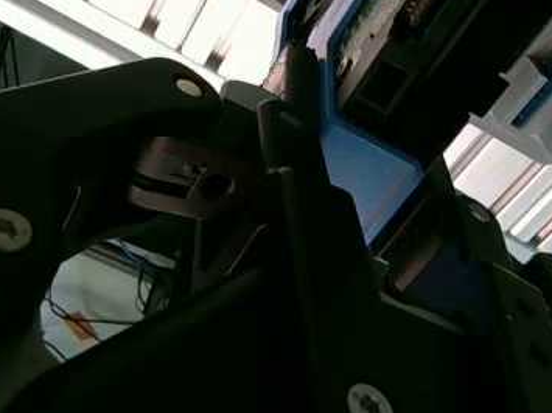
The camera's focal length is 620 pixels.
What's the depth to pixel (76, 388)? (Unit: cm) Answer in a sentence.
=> Its depth is about 6.3 cm.
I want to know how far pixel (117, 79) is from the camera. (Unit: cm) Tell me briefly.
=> About 10.4 cm.
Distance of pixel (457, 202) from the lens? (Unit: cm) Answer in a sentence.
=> The depth is 12.2 cm.
